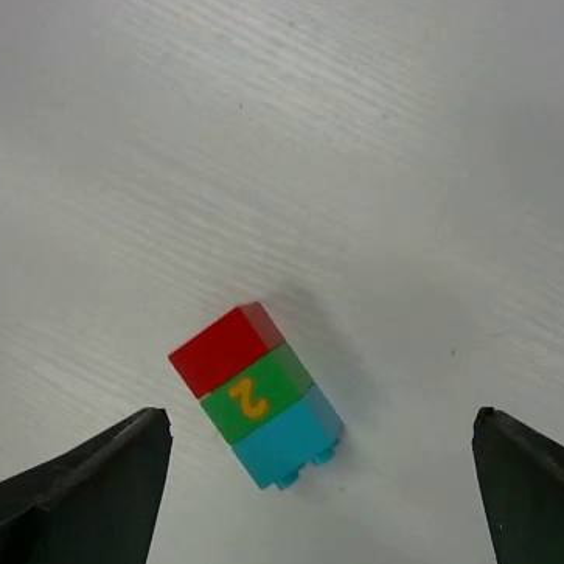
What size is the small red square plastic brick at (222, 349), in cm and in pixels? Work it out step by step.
Real span ≈ 3.7 cm
Edge pixels: (183, 377), (269, 318)
Apparent span = √((269 - 183)² + (377 - 318)²) = 104 px
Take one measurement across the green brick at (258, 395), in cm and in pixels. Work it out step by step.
Real span ≈ 1.8 cm
Edge pixels: (243, 372), (272, 416)
Apparent span = √((272 - 243)² + (416 - 372)²) = 53 px
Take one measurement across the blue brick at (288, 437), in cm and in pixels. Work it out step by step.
Real span ≈ 1.9 cm
Edge pixels: (274, 418), (307, 462)
Apparent span = √((307 - 274)² + (462 - 418)²) = 55 px
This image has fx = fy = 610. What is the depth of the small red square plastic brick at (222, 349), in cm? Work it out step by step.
Distance from the camera = focal length · real span / apparent span = 610 · 3.7 / 104 = 21.7 cm
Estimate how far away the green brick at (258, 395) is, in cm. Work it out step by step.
Distance from the camera = focal length · real span / apparent span = 610 · 1.8 / 53 = 20.7 cm
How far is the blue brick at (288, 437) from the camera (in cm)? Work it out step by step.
Distance from the camera = focal length · real span / apparent span = 610 · 1.9 / 55 = 21.1 cm
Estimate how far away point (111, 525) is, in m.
0.111
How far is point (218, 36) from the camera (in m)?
0.229
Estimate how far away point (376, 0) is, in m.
0.220
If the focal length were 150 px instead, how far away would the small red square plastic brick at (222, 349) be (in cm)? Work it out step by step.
Distance from the camera = focal length · real span / apparent span = 150 · 3.7 / 104 = 5.3 cm
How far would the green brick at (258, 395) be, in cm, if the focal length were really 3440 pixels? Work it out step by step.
Distance from the camera = focal length · real span / apparent span = 3440 · 1.8 / 53 = 116.8 cm
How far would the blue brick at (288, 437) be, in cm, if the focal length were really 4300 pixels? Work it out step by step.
Distance from the camera = focal length · real span / apparent span = 4300 · 1.9 / 55 = 148.5 cm
